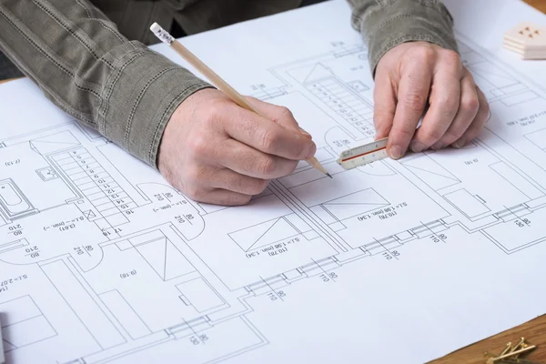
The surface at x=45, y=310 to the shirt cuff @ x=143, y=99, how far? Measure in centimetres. 18
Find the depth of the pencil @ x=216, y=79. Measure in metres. 0.72
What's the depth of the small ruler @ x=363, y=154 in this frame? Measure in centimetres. 78
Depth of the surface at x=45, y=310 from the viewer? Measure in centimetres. 66
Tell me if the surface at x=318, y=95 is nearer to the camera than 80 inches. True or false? True
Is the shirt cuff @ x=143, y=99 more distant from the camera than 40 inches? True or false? False
